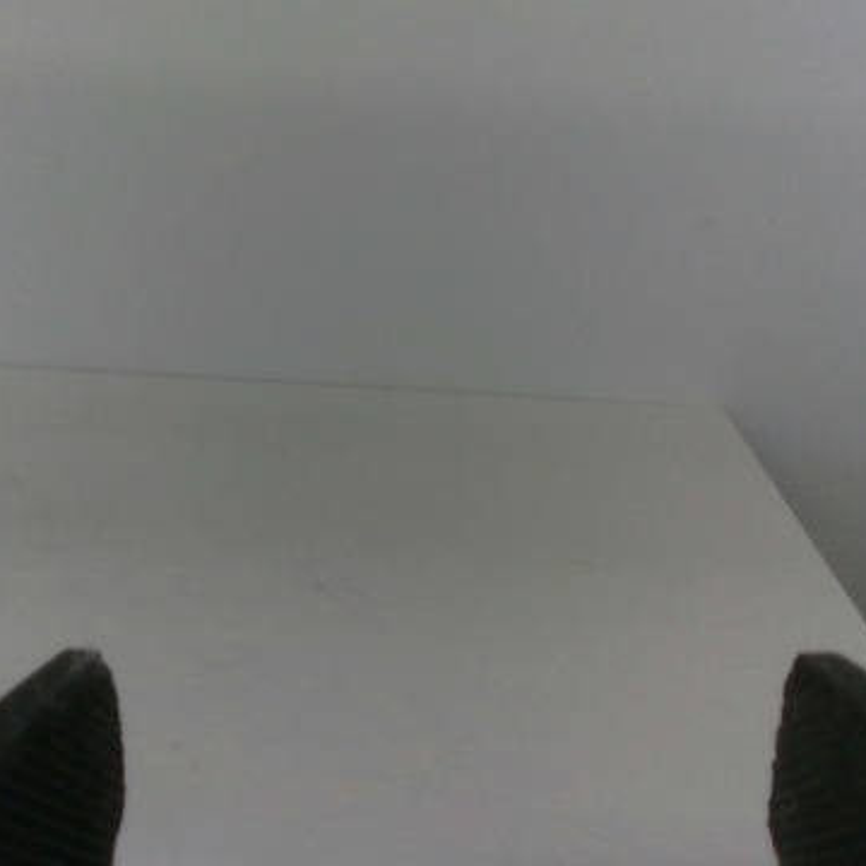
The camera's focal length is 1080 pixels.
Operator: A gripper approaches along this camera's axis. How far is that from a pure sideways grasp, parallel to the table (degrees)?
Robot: 24°
